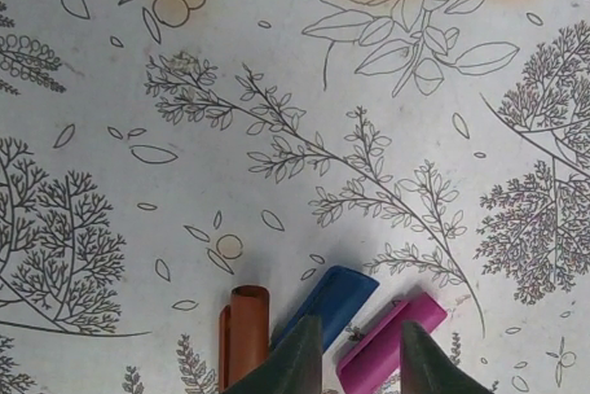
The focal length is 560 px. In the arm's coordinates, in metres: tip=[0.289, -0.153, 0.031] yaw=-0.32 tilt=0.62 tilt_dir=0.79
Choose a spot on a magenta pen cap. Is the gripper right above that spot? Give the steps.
Magenta pen cap: pixel (371, 362)
Spot straight below the gripper: (348, 308)
Gap right in the picture: about 0.008 m
Gap up in the picture: about -0.020 m
Picture right, in the arm's axes = (cos(yaw), sin(yaw)) = (cos(-0.32), sin(-0.32)) = (0.949, -0.315)
Picture up, in the arm's axes = (-sin(yaw), cos(yaw)) = (0.315, 0.949)
Move = gap right * picture right + gap up * picture up = 0.008 * (0.949, -0.315) + (-0.020) * (0.315, 0.949) = (0.001, -0.022) m
New position = tip + move = (0.289, -0.153) + (0.001, -0.022) = (0.290, -0.175) m
Distance to move = sqrt(0.001^2 + (-0.022)^2) = 0.022 m
Lined up (within 0.02 m)? 0.022 >= 0.02, so no
